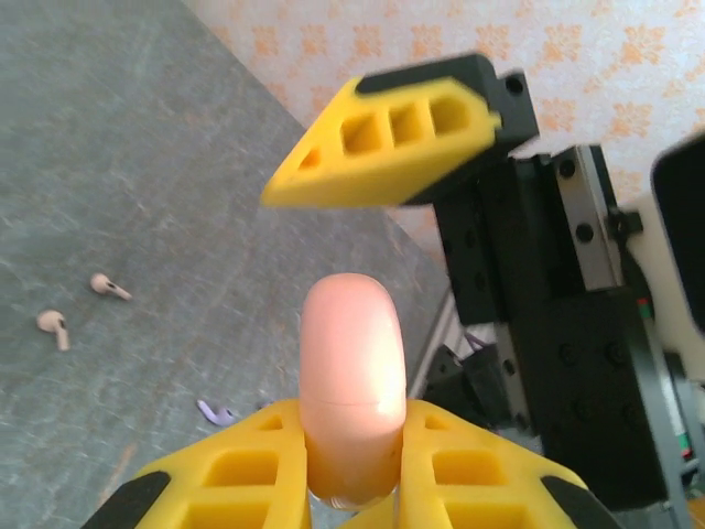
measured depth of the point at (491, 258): 15.3 cm
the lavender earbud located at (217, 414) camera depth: 37.8 cm
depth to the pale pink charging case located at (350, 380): 7.3 cm
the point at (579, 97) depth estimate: 60.4 cm
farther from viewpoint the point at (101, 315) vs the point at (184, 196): the point at (184, 196)
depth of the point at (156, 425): 34.4 cm
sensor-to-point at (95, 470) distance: 30.4 cm
